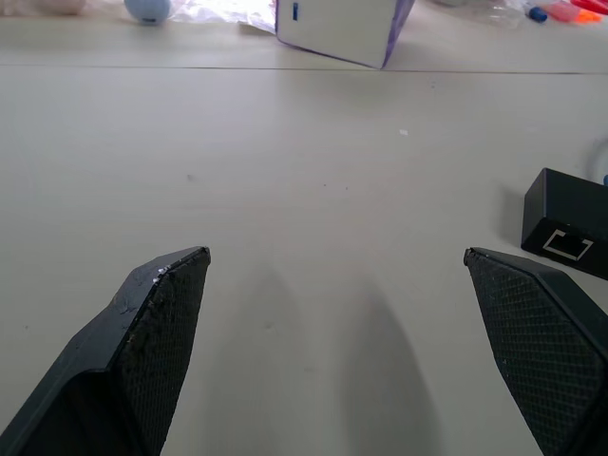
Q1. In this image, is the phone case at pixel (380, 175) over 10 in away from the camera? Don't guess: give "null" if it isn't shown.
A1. null

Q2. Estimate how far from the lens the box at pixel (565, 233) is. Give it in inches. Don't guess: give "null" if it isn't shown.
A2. About 5.7 in

